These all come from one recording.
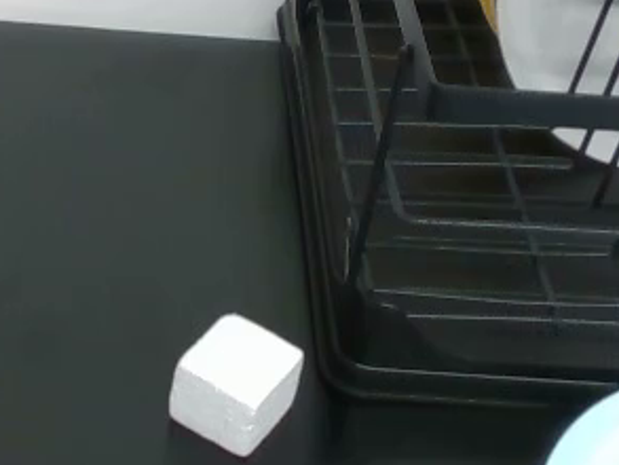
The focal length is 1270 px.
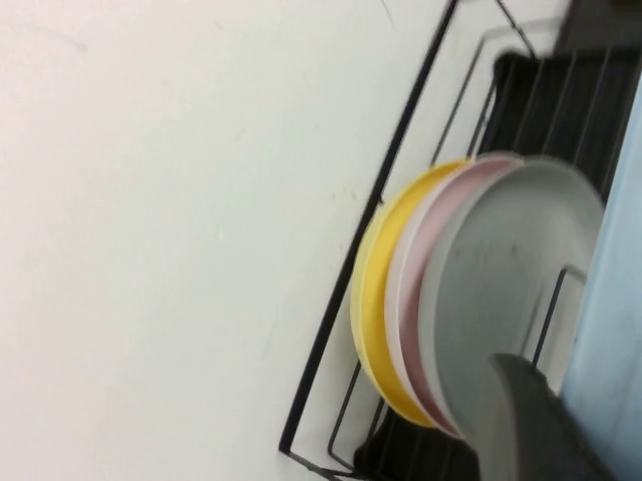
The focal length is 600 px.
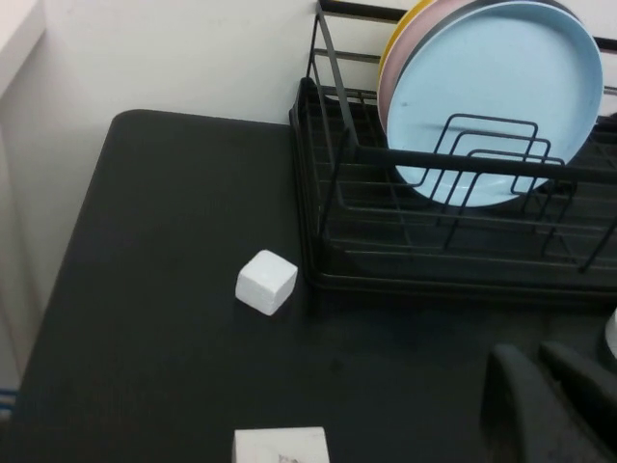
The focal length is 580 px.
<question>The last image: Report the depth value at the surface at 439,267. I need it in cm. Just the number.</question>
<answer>49.7</answer>
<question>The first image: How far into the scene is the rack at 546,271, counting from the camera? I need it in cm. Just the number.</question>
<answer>52.8</answer>
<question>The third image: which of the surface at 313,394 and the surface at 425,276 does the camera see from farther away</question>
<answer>surface at 425,276</answer>
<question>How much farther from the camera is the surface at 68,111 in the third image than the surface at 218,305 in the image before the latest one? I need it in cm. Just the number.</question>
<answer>27.1</answer>
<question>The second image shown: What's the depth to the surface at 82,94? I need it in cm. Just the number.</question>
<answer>35.7</answer>
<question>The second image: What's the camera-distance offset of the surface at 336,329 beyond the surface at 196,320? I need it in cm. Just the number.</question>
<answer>9.6</answer>
